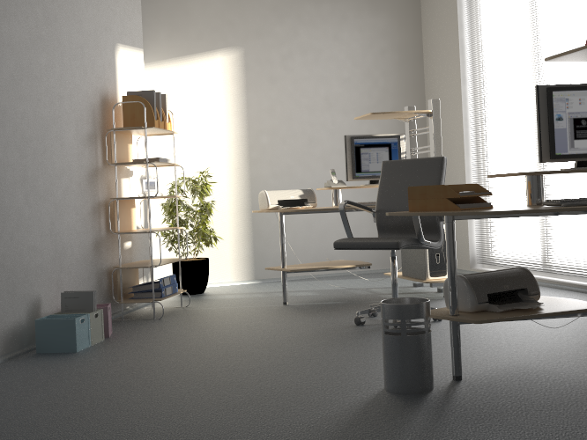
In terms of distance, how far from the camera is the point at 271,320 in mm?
5303

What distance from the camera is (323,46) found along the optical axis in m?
7.91

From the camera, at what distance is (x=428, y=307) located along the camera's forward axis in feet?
10.6

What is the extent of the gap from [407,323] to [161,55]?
5.04 meters

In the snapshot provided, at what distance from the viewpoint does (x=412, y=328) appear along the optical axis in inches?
133

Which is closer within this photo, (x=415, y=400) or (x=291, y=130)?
(x=415, y=400)

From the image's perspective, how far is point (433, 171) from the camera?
16.7 feet

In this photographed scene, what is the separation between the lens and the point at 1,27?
4517mm

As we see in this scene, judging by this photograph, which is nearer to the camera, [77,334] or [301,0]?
[77,334]

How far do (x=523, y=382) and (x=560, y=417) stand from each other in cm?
52

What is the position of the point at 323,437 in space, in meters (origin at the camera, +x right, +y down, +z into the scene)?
(0.10, 0.74, 2.69)

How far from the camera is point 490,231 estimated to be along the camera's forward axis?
7452mm

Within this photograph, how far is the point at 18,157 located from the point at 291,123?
3609 millimetres

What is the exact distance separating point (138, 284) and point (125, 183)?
0.81 meters

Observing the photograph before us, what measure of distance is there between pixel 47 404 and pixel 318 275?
4.71 m

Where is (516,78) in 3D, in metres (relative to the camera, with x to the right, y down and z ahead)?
(1.93, -1.22, 6.64)

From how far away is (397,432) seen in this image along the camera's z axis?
2.69 metres

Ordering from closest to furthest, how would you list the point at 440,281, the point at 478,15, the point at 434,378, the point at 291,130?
1. the point at 434,378
2. the point at 440,281
3. the point at 478,15
4. the point at 291,130

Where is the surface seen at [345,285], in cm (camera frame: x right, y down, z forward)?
(48, 60, 711)

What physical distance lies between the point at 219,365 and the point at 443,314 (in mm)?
1206

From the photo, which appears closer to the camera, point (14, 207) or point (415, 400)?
point (415, 400)

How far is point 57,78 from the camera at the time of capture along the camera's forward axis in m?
5.15

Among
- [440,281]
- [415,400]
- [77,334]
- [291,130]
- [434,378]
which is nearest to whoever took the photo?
[415,400]
